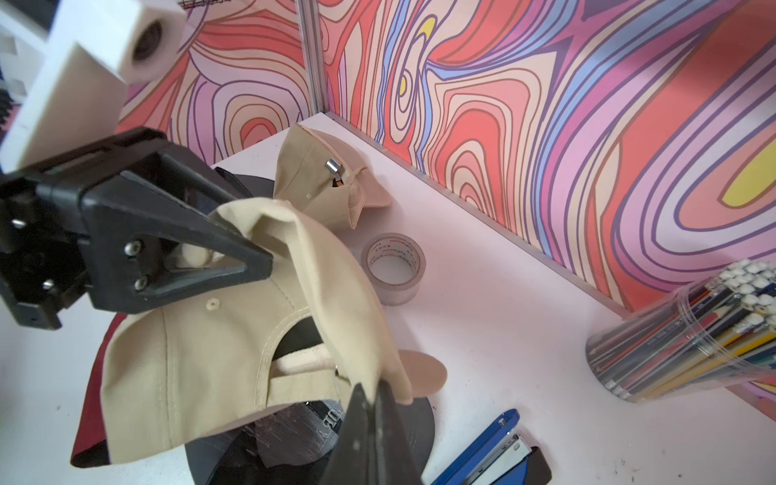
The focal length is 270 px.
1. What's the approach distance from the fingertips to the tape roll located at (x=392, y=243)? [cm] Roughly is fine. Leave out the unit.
34
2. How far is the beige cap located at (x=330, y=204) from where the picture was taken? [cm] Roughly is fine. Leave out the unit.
41
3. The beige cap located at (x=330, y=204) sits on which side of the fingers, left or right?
left
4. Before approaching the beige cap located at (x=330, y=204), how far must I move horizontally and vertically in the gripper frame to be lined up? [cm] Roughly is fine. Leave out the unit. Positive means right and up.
-7, -5
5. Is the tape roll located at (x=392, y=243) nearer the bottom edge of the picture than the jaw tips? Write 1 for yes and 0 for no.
0
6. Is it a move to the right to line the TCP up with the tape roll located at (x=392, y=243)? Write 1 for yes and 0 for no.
1
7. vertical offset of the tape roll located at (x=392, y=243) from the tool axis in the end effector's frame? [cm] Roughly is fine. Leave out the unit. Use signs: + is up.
-11
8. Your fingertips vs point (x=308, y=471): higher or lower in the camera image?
higher
